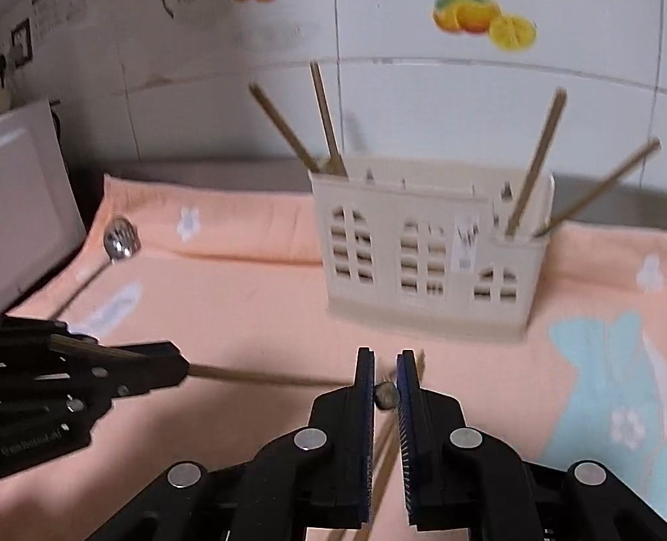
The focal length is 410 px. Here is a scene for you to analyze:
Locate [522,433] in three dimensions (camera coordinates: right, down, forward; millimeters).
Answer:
(135, 121, 256)

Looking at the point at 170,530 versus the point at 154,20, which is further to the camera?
the point at 154,20

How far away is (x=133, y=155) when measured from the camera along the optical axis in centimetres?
54.7

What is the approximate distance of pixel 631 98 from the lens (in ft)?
0.94

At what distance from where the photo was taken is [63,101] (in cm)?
53.9

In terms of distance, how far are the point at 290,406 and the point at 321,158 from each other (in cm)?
28.0

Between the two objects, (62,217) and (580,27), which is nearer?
(580,27)

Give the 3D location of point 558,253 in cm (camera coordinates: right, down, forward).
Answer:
(22.9, -1.6, 36.7)

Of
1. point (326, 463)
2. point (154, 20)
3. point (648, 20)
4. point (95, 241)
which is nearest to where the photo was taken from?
point (326, 463)

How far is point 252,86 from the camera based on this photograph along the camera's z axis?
0.41 meters

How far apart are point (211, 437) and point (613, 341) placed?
1.186ft

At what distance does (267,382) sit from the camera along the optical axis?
1.071ft

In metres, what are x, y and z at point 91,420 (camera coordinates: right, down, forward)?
(-0.097, 0.059, 0.132)

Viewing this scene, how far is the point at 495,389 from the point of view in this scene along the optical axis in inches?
11.57

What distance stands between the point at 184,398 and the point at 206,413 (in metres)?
0.03

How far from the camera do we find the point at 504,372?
0.31 metres

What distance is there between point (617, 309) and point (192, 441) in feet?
1.37

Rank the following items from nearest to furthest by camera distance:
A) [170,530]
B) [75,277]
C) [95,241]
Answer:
[170,530] → [75,277] → [95,241]

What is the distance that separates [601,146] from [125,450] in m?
0.51

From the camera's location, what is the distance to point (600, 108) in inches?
12.10

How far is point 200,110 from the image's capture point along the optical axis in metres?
0.47

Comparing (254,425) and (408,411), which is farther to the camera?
(254,425)

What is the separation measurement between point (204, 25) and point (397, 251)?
13.91 inches
